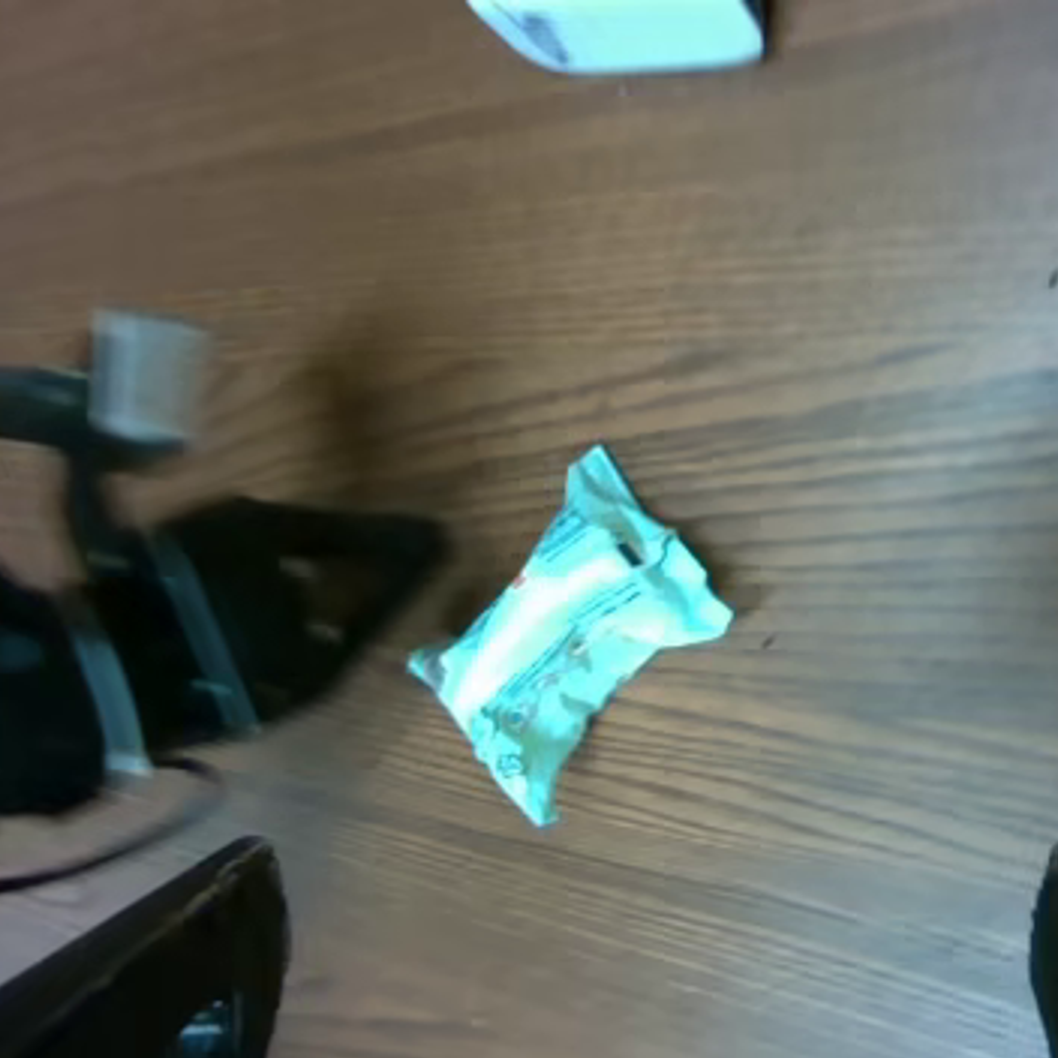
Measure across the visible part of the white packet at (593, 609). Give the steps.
Real span ≈ 10.7 cm
Edge pixels: (473, 743), (666, 529)
Span in pixels = √((666 - 473)² + (743 - 529)²) = 288 px
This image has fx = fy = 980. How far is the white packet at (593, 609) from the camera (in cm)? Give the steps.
Depth = focal length · real span / span in pixels = 980 · 10.7 / 288 = 36.4 cm
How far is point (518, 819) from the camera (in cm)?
39.4
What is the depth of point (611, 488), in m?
0.352
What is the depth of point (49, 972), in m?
0.067
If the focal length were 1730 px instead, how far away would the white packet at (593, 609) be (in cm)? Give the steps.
Depth = focal length · real span / span in pixels = 1730 · 10.7 / 288 = 64.3 cm
